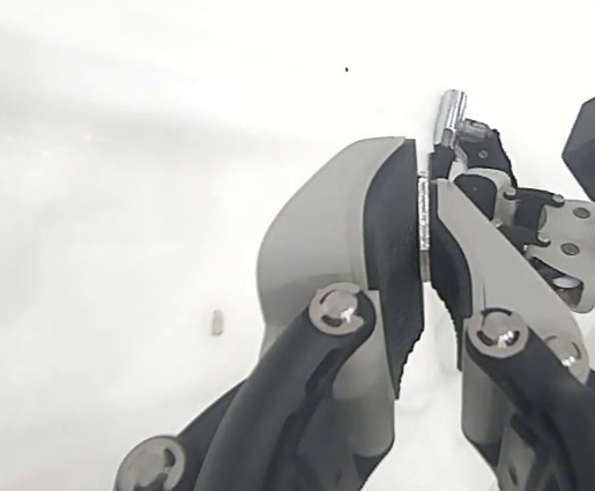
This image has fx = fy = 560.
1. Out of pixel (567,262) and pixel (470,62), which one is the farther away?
pixel (470,62)
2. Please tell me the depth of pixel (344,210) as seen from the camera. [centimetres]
10.9 centimetres
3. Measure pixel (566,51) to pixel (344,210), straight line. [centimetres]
56.5 centimetres
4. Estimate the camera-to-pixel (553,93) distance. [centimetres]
53.2 centimetres
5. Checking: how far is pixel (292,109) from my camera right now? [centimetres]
31.8 centimetres
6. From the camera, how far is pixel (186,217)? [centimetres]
27.5 centimetres
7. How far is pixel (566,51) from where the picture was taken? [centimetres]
55.1 centimetres
